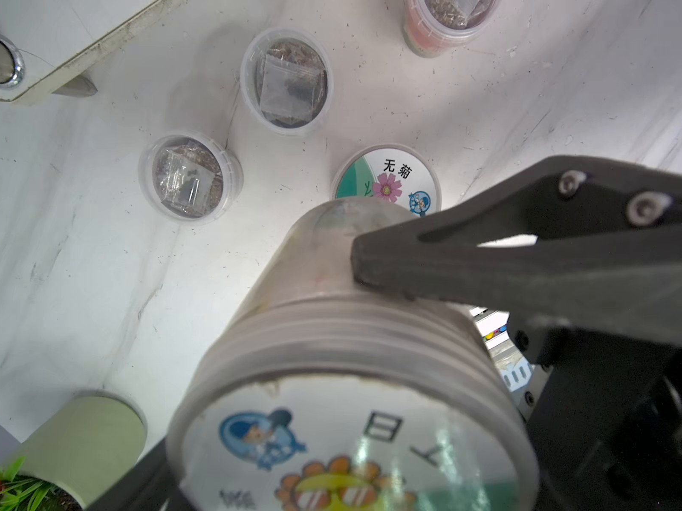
**Can you tell me which is farther away, point 485,173 or point 135,29?**
Point 485,173 is more distant.

**Can you tell me which is farther away, the white marbled tabletop near 80,265 or point 76,25?**
The white marbled tabletop near 80,265 is more distant.

**Can you tell me which is farther away, point 114,416 or point 357,245?**
Point 114,416 is more distant.

**How far apart, point to point, are the white marbled tabletop near 80,265 and point 114,416?**
Around 15.9 cm, point to point.

**What is the Euclidean distance between point 357,245 and point 543,133?**
About 31.6 cm, straight-line.

